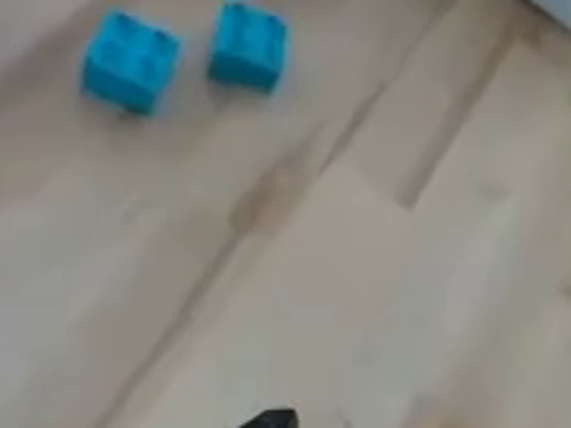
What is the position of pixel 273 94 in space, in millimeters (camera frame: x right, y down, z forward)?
(-3, -57, 420)

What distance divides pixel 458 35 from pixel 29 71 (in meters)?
0.23

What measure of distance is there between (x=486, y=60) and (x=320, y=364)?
219 millimetres

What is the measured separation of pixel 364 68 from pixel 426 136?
4.8 cm

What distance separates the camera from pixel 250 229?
1.242ft

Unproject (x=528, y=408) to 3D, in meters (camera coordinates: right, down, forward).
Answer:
(0.112, 0.090, 0.372)

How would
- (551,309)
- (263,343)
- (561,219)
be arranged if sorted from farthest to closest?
(561,219), (551,309), (263,343)

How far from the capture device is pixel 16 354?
0.32 m

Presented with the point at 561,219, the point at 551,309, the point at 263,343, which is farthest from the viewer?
the point at 561,219

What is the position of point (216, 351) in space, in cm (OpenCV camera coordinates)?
(-2.6, 5.6, 34.5)

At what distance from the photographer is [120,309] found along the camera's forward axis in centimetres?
34.3

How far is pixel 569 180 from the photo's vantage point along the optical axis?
0.45 m

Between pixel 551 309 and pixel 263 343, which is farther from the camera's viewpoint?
pixel 551 309

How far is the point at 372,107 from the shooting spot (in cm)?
43.5

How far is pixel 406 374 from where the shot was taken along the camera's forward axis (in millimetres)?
364

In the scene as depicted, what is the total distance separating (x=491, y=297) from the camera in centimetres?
39.8

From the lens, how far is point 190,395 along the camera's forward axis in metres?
0.33

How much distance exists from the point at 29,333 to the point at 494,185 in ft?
0.78

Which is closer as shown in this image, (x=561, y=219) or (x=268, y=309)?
(x=268, y=309)

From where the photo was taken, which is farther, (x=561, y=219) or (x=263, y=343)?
(x=561, y=219)

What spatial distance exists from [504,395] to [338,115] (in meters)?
0.16

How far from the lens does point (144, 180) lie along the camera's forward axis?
376 millimetres

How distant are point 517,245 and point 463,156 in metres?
0.06
